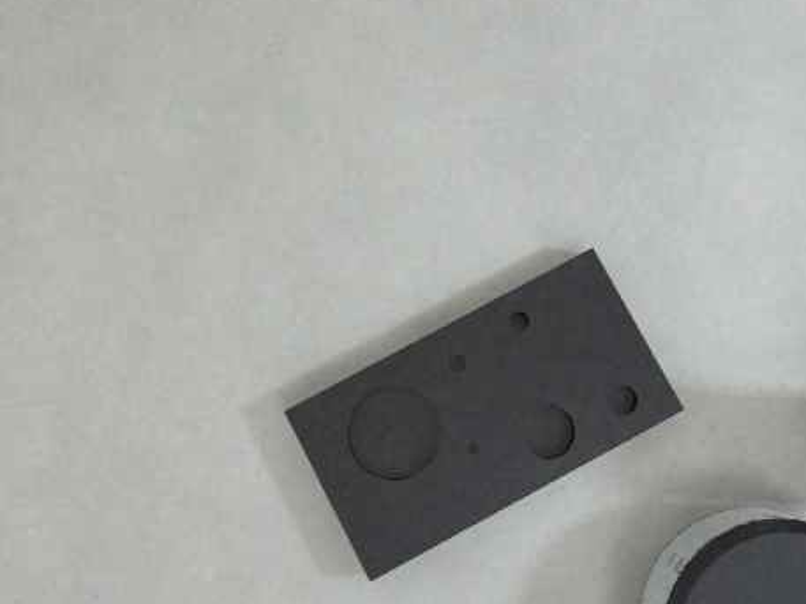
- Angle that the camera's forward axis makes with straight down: 9°
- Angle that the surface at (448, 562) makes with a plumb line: 90°
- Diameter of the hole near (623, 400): 0.011 m
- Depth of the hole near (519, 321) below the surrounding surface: 0.008 m
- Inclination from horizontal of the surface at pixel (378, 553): 0°
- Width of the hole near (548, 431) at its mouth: 0.020 m
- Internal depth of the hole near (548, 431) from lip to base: 0.007 m
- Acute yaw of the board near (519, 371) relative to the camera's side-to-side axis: 28°
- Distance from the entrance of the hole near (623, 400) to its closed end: 0.006 m
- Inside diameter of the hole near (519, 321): 0.008 m
